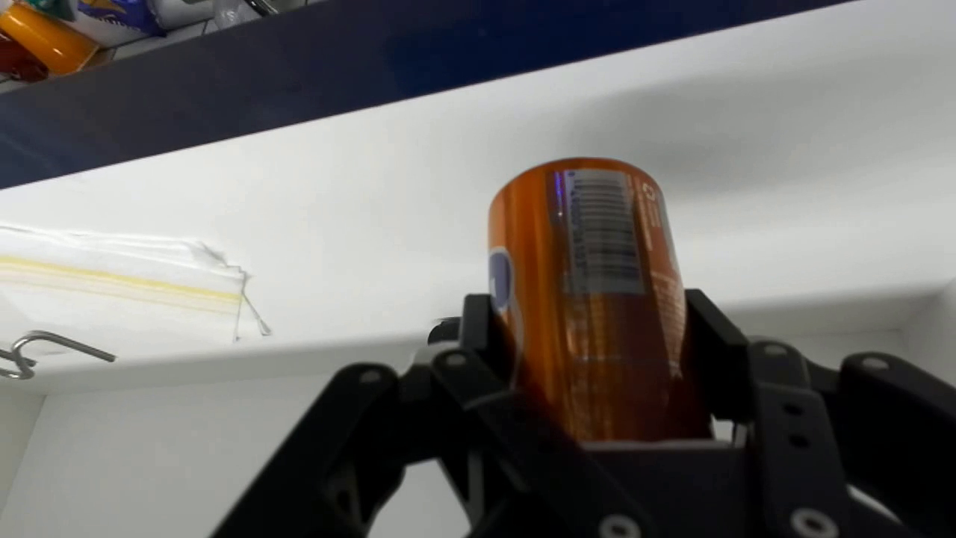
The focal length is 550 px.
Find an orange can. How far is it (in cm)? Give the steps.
Pixel: (582, 258)
Opposite edges: (503, 325), (683, 288)
Apparent size = sqrt((683 - 503)^2 + (325 - 288)^2) = 184 px
True size ≈ 4.9 cm
Depth = focal length * true size / apparent size = 550 * 4.9 / 184 = 14.6 cm
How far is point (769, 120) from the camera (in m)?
0.211
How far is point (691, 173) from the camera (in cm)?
24.2
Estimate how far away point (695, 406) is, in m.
0.130
